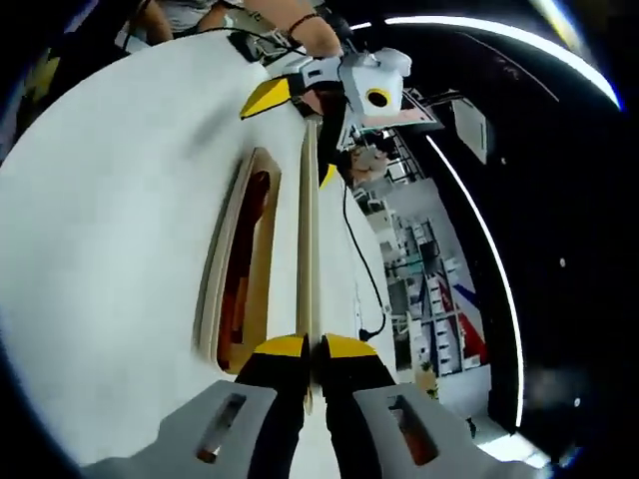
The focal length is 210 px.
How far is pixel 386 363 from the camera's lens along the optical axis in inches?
25.35

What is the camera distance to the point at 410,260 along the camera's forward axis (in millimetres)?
3664

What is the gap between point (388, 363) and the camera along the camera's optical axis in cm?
67.8

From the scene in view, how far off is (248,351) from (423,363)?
312.3 cm

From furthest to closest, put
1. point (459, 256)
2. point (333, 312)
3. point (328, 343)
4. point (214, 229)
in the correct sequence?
point (459, 256) > point (333, 312) > point (214, 229) > point (328, 343)

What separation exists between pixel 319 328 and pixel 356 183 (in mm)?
2454

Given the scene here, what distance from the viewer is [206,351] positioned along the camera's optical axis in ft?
0.350

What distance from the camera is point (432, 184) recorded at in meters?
5.439

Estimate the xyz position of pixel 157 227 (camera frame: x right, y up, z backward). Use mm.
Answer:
(-111, 9, -116)

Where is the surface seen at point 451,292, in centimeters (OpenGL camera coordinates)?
(310.6, -123.5, -402.8)

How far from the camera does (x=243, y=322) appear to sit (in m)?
0.154

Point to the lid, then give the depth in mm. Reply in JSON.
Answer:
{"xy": [307, 239], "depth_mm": 127}

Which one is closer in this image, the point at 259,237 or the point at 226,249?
the point at 226,249

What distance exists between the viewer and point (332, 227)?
0.472m

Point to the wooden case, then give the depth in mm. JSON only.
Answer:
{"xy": [240, 264], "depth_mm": 171}

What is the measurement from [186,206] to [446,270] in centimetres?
533.5

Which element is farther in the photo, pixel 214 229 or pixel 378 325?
pixel 378 325

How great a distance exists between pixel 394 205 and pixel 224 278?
19.940 feet

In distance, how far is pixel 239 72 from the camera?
268 millimetres
